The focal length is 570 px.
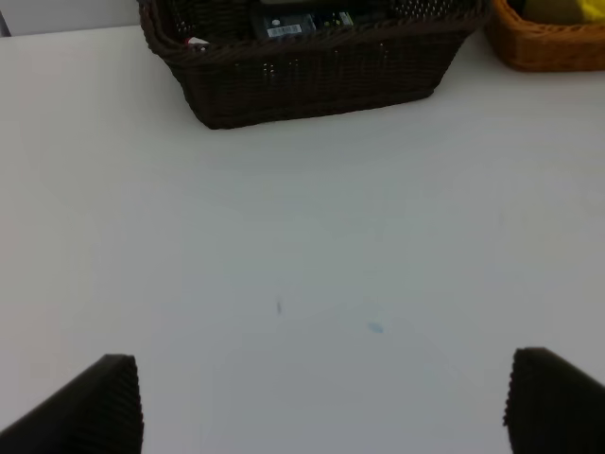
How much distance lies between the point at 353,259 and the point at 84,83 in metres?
0.326

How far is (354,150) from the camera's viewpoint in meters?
0.533

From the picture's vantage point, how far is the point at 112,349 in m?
0.406

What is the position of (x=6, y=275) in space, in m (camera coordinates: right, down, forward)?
(-0.228, 0.034, 0.437)

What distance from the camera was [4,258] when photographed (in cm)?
44.6

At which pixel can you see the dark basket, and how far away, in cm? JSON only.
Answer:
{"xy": [312, 75], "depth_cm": 50.4}

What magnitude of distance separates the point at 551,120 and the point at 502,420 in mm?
316

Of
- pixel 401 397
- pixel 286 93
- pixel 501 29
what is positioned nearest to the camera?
pixel 401 397

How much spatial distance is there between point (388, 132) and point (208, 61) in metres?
0.185

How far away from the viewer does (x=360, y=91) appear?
0.538 meters

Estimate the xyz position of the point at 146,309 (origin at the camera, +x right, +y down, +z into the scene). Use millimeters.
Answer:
(-119, 58, 425)

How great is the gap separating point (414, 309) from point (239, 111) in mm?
239

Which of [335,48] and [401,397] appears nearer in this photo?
[401,397]

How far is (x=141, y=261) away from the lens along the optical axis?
450mm

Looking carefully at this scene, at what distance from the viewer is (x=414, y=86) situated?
55.0 cm

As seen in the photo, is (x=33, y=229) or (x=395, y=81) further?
(x=395, y=81)

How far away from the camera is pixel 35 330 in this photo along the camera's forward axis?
41.2 centimetres

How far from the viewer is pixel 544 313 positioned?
17.18 inches
